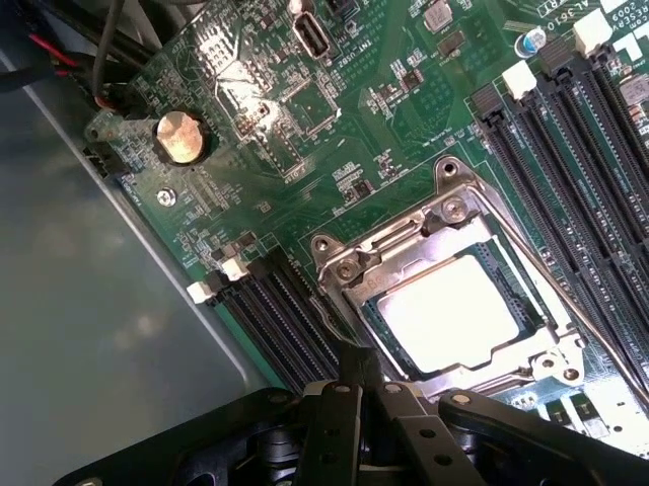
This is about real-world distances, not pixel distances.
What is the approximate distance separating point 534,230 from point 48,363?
0.16 metres

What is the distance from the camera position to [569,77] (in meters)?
0.11

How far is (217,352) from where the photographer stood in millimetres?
177

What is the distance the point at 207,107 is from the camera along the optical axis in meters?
0.15

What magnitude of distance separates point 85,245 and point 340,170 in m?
0.10

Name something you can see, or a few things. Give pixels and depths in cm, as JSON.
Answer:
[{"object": "coin battery", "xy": [179, 137], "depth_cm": 15.4}, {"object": "cpu cover", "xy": [401, 248], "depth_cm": 14.7}]

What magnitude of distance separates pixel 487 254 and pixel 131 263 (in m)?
0.14

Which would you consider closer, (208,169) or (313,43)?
(313,43)

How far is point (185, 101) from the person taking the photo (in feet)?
0.50

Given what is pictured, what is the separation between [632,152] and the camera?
4.88 inches

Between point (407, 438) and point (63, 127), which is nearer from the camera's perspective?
point (407, 438)

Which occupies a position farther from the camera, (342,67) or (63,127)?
(63,127)

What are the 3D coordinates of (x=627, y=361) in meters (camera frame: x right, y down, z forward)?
(0.112, 0.042, 0.146)

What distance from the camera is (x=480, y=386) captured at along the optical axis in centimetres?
15.9

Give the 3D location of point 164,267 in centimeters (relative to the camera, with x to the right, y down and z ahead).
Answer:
(-7.0, 0.9, 17.4)

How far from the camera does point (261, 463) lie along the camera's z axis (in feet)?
0.33

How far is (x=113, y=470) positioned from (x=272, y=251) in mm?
95

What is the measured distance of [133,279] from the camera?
0.16 meters
